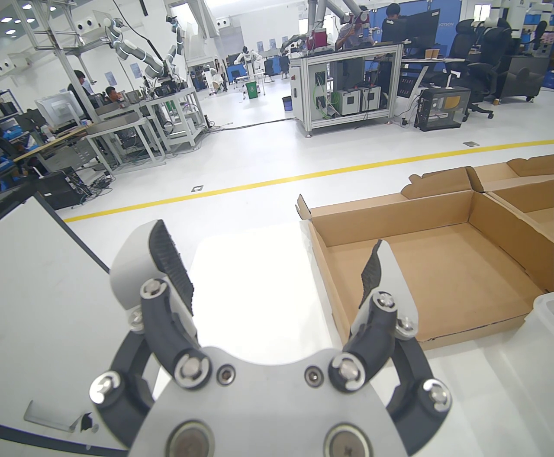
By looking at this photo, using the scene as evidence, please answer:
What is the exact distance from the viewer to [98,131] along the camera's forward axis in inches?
117.85

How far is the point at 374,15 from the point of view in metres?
2.807

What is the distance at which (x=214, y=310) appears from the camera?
13.45 inches

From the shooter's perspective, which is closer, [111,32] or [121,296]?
[121,296]

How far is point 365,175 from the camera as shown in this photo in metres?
1.918

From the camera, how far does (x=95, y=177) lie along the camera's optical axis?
3264mm

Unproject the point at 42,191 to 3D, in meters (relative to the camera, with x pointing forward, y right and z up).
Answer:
(2.428, -2.886, 0.502)

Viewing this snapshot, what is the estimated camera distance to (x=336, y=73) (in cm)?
276.5

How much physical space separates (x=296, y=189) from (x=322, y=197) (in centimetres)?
27.4

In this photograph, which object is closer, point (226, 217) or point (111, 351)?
point (111, 351)

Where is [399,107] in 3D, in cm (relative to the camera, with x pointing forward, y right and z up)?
(286.2, 186.5, 176.6)

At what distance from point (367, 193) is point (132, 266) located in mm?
1887

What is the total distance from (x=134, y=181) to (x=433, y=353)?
3.438 meters

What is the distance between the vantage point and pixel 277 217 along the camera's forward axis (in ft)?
5.476

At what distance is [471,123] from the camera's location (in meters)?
2.436

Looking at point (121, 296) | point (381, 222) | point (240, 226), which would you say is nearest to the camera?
point (121, 296)

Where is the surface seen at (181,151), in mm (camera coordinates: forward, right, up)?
(3424, -1475, 1328)

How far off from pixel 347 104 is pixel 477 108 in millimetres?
1856

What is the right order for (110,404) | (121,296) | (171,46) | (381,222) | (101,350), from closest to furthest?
(110,404)
(121,296)
(381,222)
(101,350)
(171,46)

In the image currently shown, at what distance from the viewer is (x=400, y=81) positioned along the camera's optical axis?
2.770 m

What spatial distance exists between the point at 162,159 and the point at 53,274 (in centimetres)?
332.2

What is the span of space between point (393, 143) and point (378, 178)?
2.784ft

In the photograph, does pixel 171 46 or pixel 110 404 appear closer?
pixel 110 404
